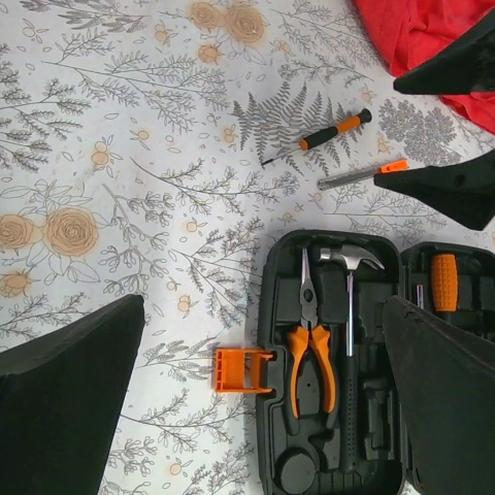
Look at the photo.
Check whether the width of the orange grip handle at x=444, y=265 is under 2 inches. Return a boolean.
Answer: true
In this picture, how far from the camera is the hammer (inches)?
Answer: The hammer has a depth from the camera of 15.3 inches.
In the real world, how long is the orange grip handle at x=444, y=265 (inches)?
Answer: The true length of the orange grip handle at x=444, y=265, not its pixel size, is 2.5 inches.
